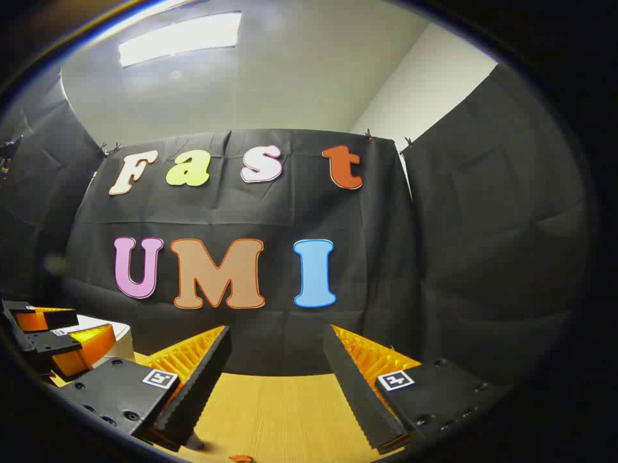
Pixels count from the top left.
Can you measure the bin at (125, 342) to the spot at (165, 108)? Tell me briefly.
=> Around 245 cm, point to point.
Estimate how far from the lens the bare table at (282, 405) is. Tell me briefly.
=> Somewhere near 43 cm.
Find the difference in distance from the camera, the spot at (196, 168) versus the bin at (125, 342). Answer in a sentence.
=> That's about 60 cm.
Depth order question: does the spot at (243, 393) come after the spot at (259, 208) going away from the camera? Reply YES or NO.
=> NO.
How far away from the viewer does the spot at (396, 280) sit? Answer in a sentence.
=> It's 82 cm away.
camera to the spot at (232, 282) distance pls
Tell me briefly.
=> About 69 cm from the camera.
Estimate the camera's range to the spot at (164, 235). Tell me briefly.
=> Looks like 71 cm.
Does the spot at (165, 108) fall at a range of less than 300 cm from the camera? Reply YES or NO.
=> YES.
